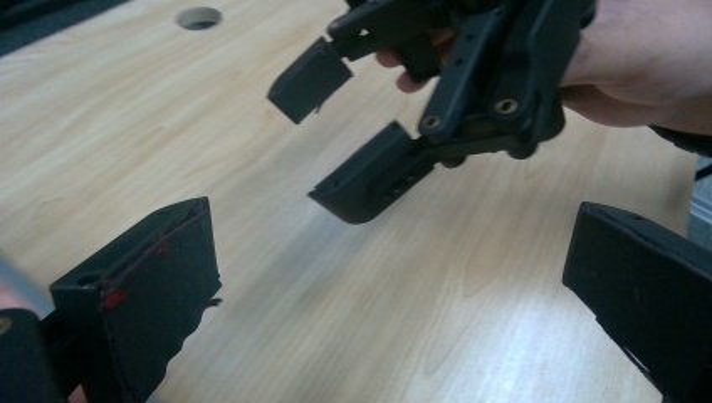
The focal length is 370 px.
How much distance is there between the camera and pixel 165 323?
2.78 inches

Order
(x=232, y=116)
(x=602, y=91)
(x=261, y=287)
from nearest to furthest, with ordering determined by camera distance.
1. (x=602, y=91)
2. (x=261, y=287)
3. (x=232, y=116)

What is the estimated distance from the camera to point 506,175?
311 millimetres

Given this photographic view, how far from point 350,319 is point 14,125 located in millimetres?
324

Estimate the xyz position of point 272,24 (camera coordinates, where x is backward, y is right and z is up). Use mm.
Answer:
(-415, -95, 203)

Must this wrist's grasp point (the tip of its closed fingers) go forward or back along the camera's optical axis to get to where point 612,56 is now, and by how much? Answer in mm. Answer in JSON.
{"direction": "forward", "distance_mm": 37}

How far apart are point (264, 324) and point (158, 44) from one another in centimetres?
32.4

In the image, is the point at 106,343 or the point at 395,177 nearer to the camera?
the point at 106,343

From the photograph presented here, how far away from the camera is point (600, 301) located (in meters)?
0.080

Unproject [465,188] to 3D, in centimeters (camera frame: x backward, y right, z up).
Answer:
(-30.0, 9.0, 1.1)

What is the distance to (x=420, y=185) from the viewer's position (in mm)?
298

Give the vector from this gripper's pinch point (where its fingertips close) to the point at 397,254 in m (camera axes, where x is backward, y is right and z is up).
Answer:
(-0.148, 0.020, -0.030)

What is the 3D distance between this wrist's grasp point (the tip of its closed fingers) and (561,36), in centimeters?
9.3

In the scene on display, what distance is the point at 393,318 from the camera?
9.25 inches

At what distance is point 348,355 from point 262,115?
0.220 m

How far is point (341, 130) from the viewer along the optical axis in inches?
12.89

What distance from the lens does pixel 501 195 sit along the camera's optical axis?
11.75 inches

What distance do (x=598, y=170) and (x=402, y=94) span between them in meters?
0.191

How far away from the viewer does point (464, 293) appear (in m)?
0.249

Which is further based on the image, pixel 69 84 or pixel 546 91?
pixel 69 84

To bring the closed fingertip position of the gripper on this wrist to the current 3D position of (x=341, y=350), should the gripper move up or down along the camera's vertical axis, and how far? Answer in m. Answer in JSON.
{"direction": "down", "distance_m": 0.083}

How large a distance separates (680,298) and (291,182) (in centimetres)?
25.4

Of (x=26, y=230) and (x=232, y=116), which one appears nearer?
(x=26, y=230)

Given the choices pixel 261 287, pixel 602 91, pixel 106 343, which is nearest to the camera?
pixel 106 343

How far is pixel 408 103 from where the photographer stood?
354 mm

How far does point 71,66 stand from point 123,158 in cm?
14.5

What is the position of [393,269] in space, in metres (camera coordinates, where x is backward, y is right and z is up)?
(-0.255, 0.026, -0.047)
